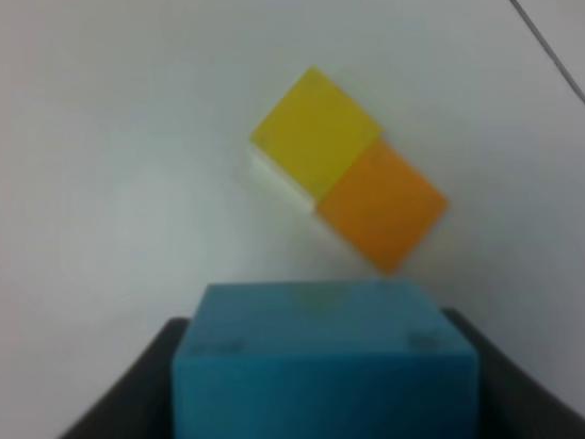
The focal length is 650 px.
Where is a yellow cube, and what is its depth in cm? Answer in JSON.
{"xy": [315, 134], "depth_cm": 27.3}
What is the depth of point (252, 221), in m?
0.308
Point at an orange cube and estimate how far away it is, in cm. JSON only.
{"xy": [382, 205], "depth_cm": 28.3}
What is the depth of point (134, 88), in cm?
31.1
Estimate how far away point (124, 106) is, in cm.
31.0
